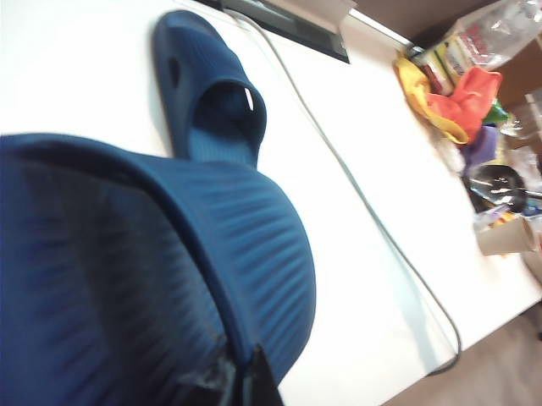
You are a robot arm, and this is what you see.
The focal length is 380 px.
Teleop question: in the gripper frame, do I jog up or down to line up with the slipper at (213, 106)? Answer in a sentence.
In gripper coordinates, pointing straight at the slipper at (213, 106) requires the gripper to move down.
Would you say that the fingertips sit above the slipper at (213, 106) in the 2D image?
No.
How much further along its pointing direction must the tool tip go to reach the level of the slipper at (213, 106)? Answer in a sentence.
Counting only the direction the gripper points, the slipper at (213, 106) is ahead of the jaw tips by 38.8 centimetres.
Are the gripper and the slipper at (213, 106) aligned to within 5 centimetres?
No.
